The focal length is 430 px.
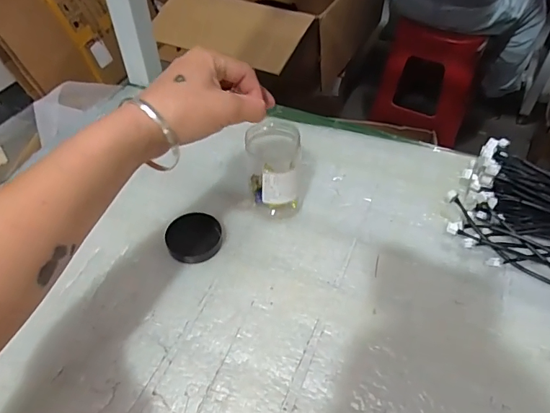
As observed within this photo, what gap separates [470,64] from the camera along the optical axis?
1.464 meters

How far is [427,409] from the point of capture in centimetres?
35.0

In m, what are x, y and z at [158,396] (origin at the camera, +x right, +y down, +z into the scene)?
(-0.096, 0.157, 0.358)

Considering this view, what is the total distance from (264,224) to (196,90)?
0.210 meters

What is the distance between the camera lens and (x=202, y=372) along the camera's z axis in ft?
1.217

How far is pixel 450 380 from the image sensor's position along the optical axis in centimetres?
36.5

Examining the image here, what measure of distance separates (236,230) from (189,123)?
0.194 metres

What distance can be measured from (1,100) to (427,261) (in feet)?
6.747

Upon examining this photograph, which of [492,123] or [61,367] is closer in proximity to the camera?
[61,367]

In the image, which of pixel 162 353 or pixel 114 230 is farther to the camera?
pixel 114 230

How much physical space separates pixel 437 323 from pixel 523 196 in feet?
0.590

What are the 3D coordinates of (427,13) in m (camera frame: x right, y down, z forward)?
(0.495, -0.627, 1.401)

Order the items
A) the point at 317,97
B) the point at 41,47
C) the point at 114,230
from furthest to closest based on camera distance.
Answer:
1. the point at 41,47
2. the point at 317,97
3. the point at 114,230

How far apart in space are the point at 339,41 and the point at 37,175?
56.02 inches

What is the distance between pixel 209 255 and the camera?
0.451m

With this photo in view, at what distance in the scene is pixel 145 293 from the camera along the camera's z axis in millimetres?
426

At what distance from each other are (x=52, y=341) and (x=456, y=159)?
498 millimetres

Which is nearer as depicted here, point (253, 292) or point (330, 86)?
point (253, 292)

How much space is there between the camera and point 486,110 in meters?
2.033

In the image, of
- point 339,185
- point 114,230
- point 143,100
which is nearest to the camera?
point 143,100

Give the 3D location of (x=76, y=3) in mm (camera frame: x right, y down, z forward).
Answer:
(-862, -879, 1867)

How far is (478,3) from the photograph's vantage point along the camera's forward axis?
1278 millimetres

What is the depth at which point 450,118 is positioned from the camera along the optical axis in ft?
5.304
